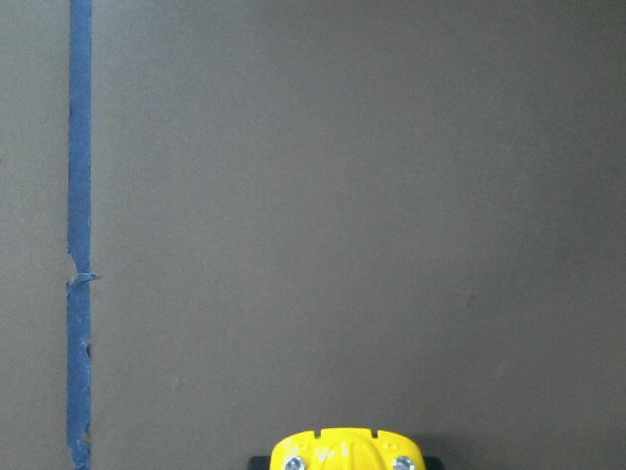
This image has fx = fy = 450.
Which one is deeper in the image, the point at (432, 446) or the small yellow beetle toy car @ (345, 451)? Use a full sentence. Between the small yellow beetle toy car @ (345, 451) and the point at (432, 446), the one lying at greater depth is the point at (432, 446).
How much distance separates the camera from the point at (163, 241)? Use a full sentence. The picture puts the point at (163, 241) at a depth of 198 mm.
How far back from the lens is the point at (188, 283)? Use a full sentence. In camera coordinates, the point at (188, 283) has a depth of 195 mm.
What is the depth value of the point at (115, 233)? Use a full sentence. The distance from the camera to the point at (115, 233) is 200 mm.
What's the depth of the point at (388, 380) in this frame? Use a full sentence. The point at (388, 380) is at a depth of 186 mm.
